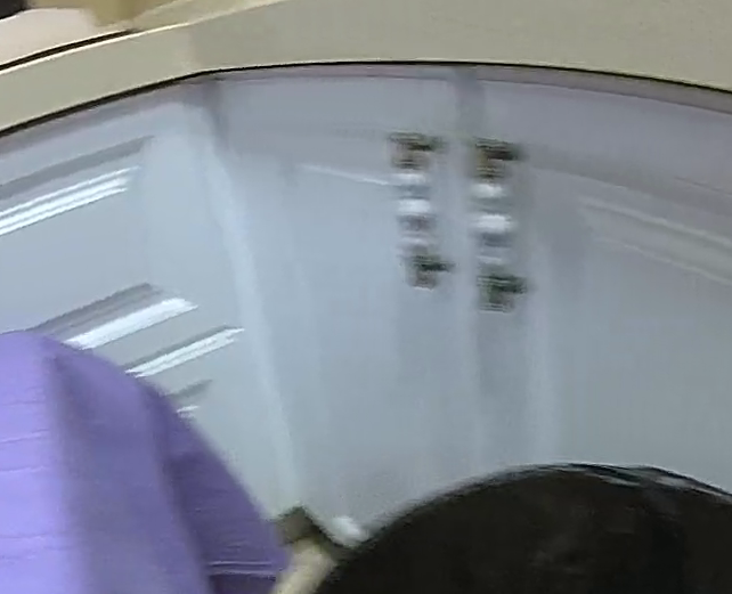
quick q: pixel column 102, row 192 under 50 centimetres from the cam? (Y/N)
=> N
Compare the depth of pixel column 408, row 348 and pixel column 200, row 519. Which is farther?
=> Pixel column 408, row 348
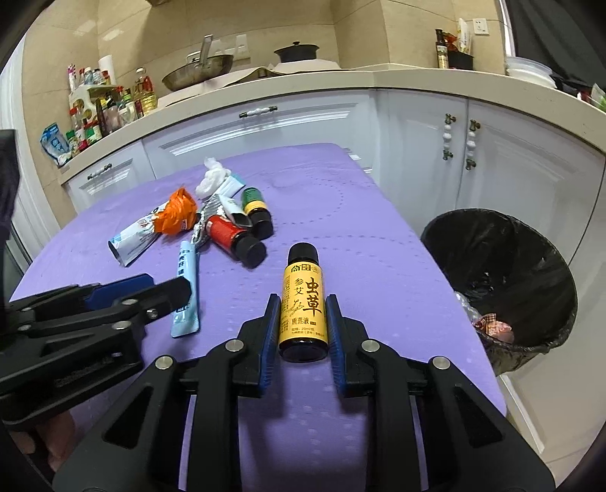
quick q: pixel column 332, row 115 under 30 centimetres from the cam? (Y/N)
=> N
Compare the depth of pixel column 374, row 123 and pixel column 400, row 234. Which is farther?
=> Pixel column 374, row 123
